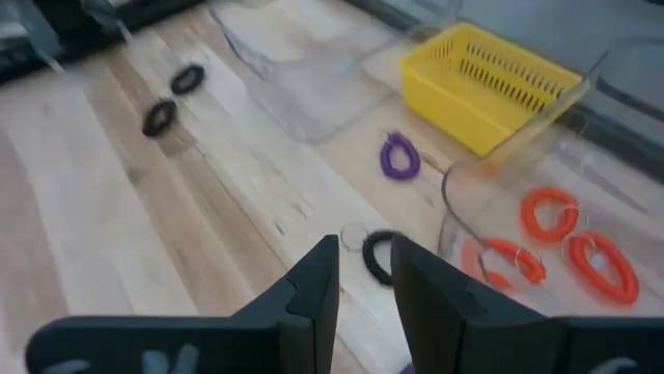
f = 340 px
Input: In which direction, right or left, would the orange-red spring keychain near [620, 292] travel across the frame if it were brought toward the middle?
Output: Left
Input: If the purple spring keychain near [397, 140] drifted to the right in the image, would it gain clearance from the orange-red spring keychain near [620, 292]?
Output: No
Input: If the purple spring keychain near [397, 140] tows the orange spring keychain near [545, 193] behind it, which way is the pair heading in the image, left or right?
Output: Left
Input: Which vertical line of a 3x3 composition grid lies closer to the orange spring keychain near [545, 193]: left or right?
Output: Right
